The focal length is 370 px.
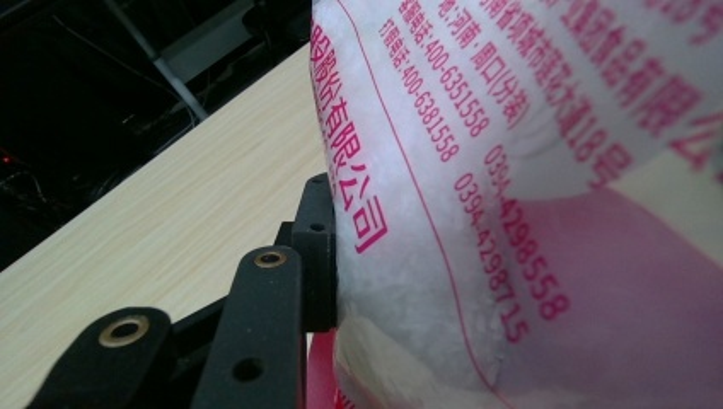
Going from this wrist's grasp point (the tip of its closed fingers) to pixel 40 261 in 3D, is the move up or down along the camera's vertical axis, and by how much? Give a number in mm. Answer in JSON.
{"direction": "down", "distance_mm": 49}

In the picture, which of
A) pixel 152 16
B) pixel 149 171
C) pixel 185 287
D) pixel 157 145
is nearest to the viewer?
pixel 185 287

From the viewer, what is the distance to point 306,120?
360 mm

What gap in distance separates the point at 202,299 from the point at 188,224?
8.5cm

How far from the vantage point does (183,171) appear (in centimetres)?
37.7

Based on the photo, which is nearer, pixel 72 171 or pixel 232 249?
pixel 232 249

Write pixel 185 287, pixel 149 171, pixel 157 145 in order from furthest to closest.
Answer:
pixel 157 145 > pixel 149 171 > pixel 185 287

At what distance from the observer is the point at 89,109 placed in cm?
133.6

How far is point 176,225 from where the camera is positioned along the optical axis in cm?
32.7

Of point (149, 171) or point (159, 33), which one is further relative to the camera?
point (159, 33)

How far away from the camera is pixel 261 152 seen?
0.352 metres

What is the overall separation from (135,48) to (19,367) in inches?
58.60

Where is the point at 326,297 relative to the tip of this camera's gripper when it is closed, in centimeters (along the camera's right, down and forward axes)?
(-1.6, 1.1, -4.2)

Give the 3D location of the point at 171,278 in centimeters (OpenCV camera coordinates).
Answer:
(-14.9, 5.8, 28.8)

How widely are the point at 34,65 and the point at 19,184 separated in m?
0.474

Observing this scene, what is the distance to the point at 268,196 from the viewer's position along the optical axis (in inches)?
12.18

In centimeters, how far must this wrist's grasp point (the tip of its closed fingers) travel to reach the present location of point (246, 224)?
21.1

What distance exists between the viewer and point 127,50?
1.426 meters

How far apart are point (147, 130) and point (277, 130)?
1665 millimetres

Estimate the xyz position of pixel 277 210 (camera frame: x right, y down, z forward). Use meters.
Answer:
(-0.067, 0.005, 0.295)

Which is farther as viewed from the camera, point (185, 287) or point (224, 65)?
point (224, 65)

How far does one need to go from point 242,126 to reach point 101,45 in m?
1.433

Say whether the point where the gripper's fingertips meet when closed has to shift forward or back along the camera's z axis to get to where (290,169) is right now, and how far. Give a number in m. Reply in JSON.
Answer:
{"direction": "forward", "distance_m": 0.208}

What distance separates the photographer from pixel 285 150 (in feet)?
1.117

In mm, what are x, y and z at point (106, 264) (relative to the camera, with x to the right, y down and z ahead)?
(-227, 54, 327)

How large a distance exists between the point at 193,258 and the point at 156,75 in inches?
60.67

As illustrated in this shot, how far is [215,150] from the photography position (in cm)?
38.1
